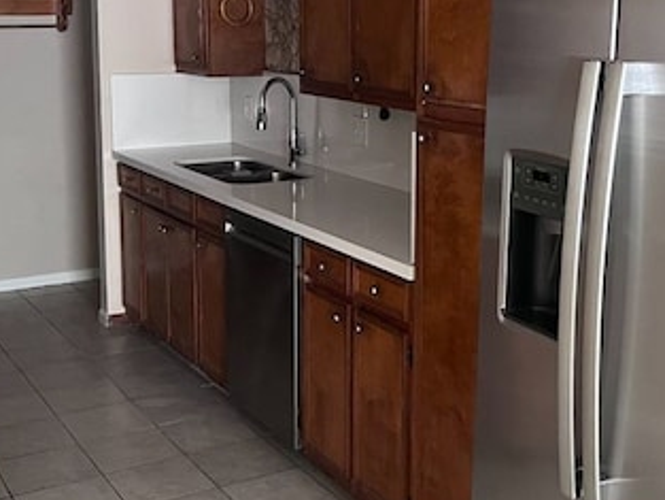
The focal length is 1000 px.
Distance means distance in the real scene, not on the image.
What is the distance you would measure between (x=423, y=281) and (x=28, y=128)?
364 cm

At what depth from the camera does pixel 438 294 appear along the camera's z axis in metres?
2.67

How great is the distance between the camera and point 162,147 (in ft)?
16.9

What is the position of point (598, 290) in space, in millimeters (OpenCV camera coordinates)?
(456, 69, 1702)

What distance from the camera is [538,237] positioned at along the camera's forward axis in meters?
2.00

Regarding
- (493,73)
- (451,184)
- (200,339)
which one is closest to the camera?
(493,73)

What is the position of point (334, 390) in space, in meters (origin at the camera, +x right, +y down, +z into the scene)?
(0.01, 0.46, 3.34)

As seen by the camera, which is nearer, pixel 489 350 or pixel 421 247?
pixel 489 350

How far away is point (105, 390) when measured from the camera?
442cm

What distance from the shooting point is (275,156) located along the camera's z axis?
16.1ft

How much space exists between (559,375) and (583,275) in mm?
204

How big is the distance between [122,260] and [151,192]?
65cm

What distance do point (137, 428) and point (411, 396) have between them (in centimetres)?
151

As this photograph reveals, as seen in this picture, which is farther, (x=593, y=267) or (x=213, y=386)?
(x=213, y=386)

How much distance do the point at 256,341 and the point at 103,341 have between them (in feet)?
4.94

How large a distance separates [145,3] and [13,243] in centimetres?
170

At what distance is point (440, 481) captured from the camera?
9.11 feet

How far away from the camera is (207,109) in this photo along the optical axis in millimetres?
5258

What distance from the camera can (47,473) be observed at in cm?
366

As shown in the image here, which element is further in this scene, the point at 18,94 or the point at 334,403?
the point at 18,94

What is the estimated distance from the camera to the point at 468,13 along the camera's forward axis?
2.43 m

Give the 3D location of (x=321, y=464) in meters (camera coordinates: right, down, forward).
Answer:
(-0.03, 0.74, 3.53)

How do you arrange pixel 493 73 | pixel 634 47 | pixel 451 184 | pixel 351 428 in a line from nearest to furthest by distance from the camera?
1. pixel 634 47
2. pixel 493 73
3. pixel 451 184
4. pixel 351 428
